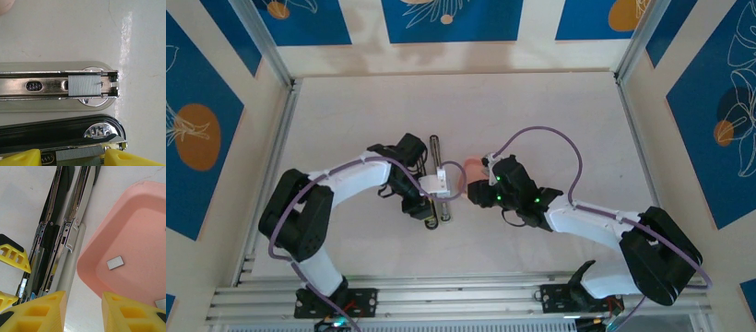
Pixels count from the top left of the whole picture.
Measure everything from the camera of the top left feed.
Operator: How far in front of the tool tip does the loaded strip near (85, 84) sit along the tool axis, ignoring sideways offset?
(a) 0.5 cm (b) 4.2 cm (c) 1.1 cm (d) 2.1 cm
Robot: d
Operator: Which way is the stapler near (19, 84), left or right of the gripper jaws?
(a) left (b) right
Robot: a
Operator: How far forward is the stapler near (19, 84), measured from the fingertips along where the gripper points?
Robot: 1.7 cm
